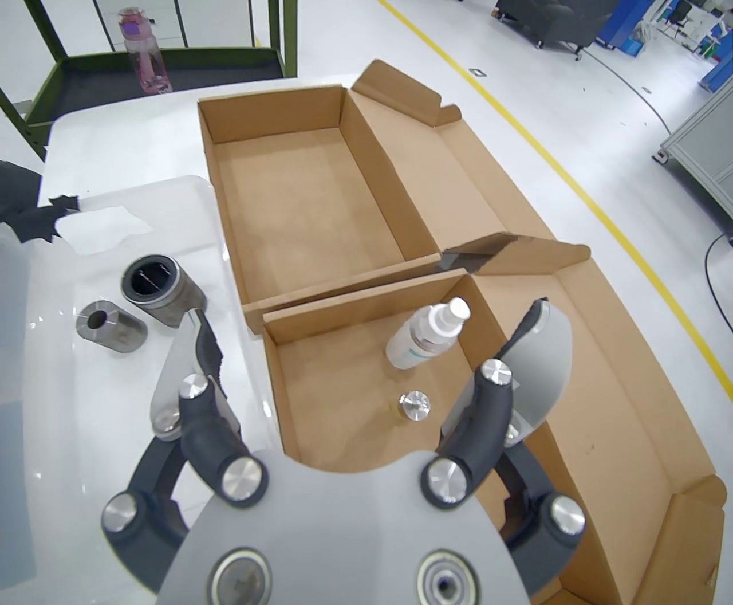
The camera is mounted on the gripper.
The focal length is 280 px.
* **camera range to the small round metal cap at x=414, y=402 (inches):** 9.7
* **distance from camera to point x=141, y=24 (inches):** 22.0
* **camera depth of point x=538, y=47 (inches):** 101.3
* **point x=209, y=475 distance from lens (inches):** 2.5
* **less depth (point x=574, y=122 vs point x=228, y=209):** point x=228, y=209
